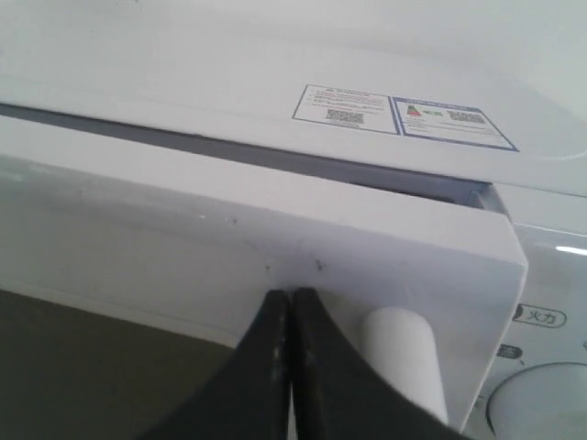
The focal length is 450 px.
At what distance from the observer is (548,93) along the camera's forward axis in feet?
1.334

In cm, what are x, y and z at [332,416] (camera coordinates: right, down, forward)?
(0.6, 3.0, 6.4)

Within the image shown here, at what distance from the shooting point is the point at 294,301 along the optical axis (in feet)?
0.356

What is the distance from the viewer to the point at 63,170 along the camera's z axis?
0.385ft

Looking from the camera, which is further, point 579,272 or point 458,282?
point 579,272

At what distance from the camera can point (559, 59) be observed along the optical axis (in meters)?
0.391

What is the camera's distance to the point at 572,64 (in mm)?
391

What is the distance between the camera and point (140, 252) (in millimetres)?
123

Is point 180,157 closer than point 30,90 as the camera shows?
Yes

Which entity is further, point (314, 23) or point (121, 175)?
point (314, 23)

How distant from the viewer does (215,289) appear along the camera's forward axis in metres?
0.124

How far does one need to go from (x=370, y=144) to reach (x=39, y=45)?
0.204m

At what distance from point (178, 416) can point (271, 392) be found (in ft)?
0.049

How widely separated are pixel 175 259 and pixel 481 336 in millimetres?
82

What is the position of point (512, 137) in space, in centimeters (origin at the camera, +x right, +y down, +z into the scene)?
(9.4, -2.7, 19.4)

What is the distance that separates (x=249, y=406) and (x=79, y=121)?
5.26 inches

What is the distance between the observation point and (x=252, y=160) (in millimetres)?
161

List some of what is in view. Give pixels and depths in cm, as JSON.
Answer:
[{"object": "white bar handle", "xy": [403, 357], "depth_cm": 10.2}, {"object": "round knob", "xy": [541, 404], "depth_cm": 13.8}]
